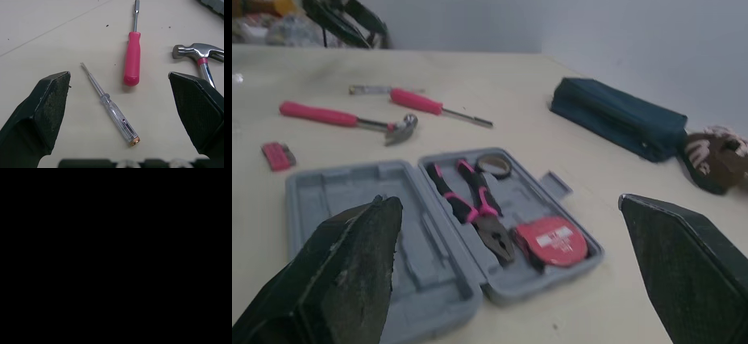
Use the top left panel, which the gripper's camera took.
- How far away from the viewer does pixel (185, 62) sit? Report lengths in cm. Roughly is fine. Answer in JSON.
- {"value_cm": 21}
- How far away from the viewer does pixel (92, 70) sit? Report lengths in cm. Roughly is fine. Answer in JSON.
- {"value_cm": 21}
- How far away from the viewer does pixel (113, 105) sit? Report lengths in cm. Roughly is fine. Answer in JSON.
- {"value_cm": 18}
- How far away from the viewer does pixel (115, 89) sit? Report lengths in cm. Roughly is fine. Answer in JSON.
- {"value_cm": 19}
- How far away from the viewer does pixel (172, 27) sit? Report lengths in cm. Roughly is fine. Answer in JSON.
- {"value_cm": 25}
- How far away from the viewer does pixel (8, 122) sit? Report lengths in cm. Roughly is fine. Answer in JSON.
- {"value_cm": 5}
